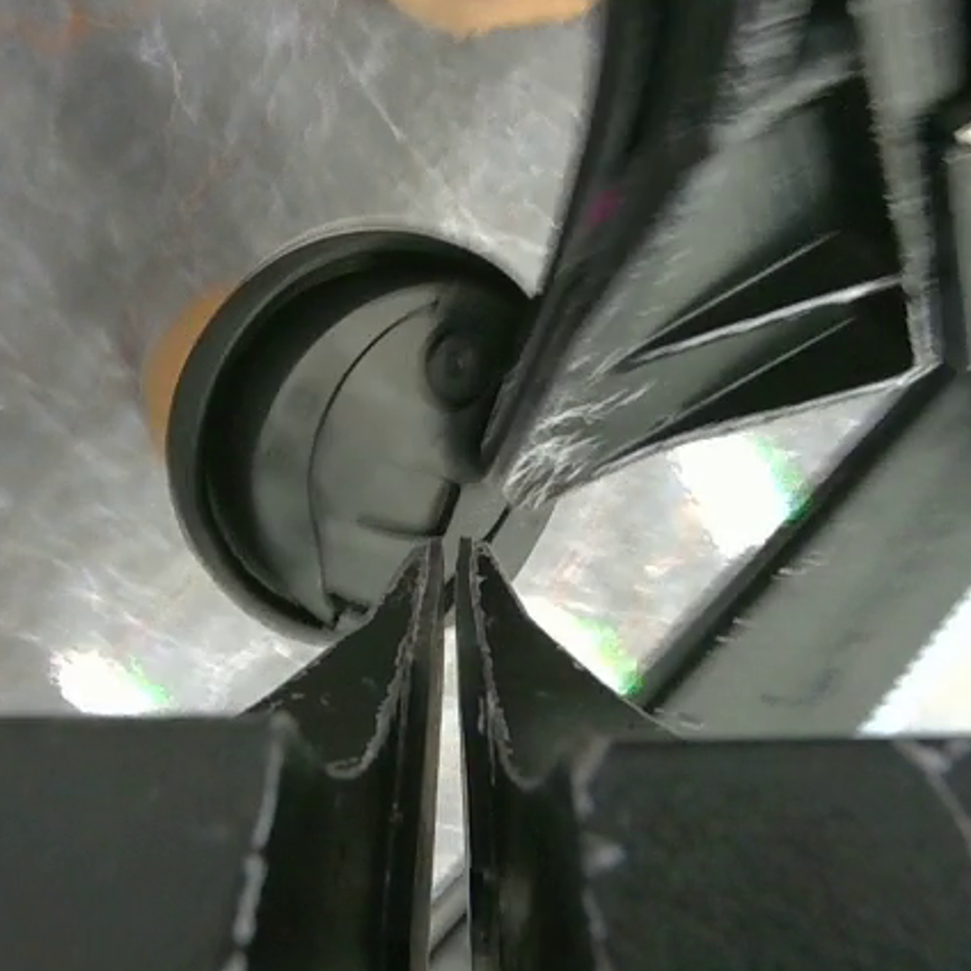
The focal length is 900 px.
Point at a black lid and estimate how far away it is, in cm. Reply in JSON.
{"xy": [335, 390], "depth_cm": 16.0}
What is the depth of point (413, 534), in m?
0.178
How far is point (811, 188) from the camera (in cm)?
14.2
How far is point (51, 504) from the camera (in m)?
0.245
